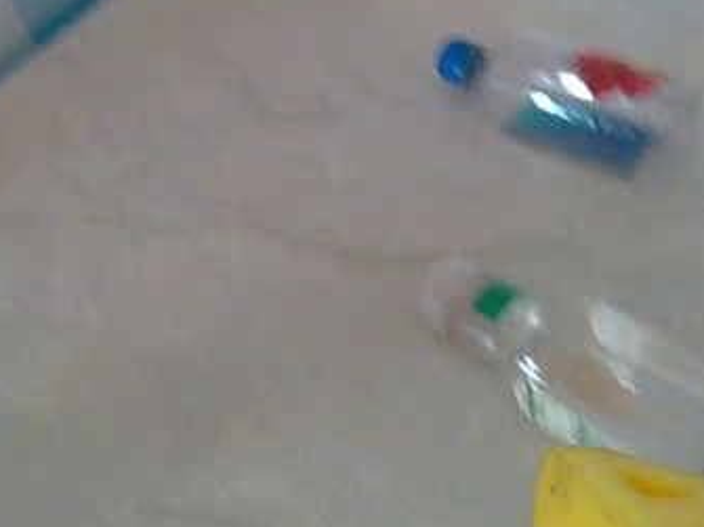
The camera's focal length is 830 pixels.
How far does the camera sit from the surface at (43, 427)?
19.2 in
Find the distance between the surface at (425, 479) and the camera.
17.0 in
Measure the surface at (425, 479) to the surface at (618, 347), straight line.
4.6 in
how far between the surface at (43, 427) and the surface at (209, 525)
5.0 in
Estimate depth: the surface at (108, 456).
18.4 in
